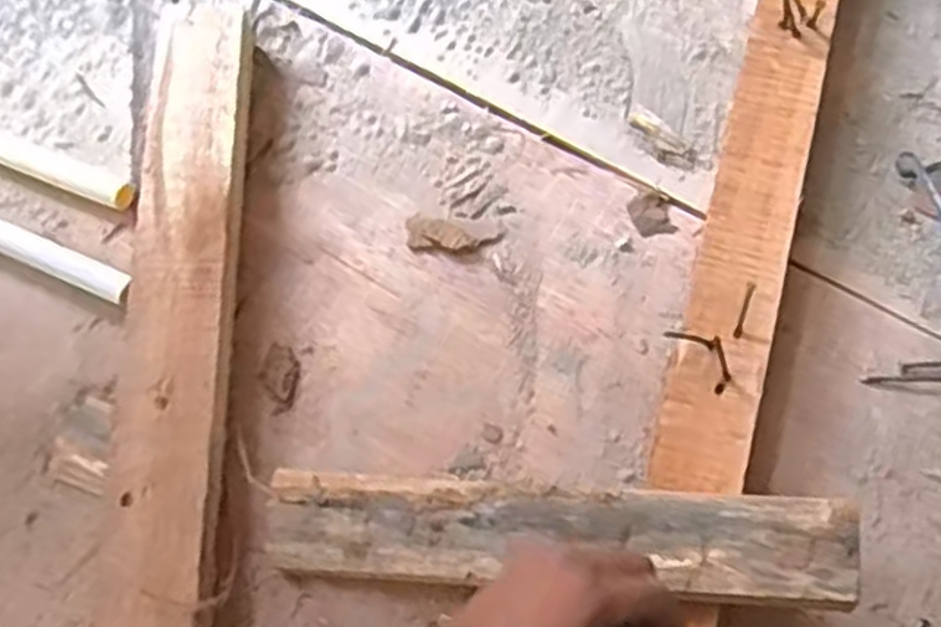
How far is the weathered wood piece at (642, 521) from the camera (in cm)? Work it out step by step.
Edges: (268, 521), (860, 554)
True span ≈ 33.3 cm
Span in the image = √((860 − 268)² + (554 − 521)²) = 593 px
Focal length ≈ 930 px
Distance = focal length × true span ÷ span in the image = 930 × 33.3 ÷ 593 = 52.2 cm
